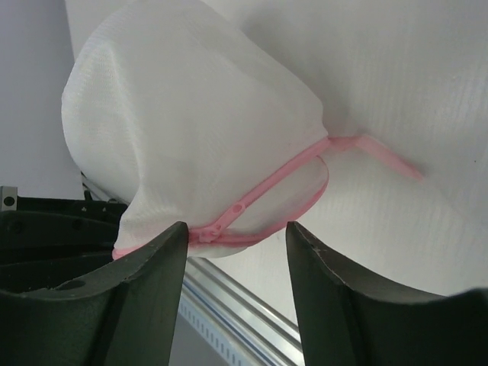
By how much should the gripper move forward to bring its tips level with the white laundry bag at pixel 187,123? 0.046 m
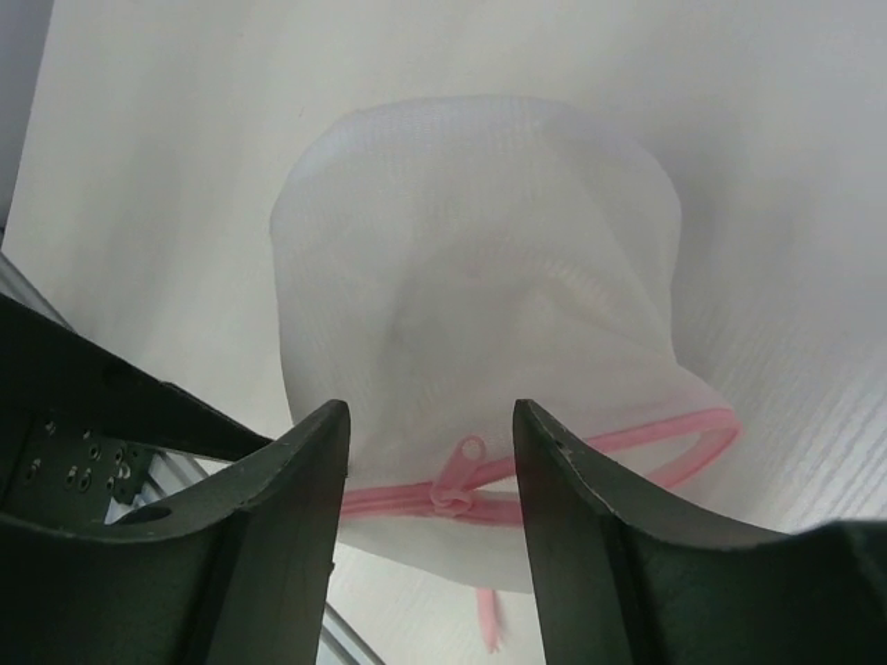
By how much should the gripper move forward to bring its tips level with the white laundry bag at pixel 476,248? 0.058 m
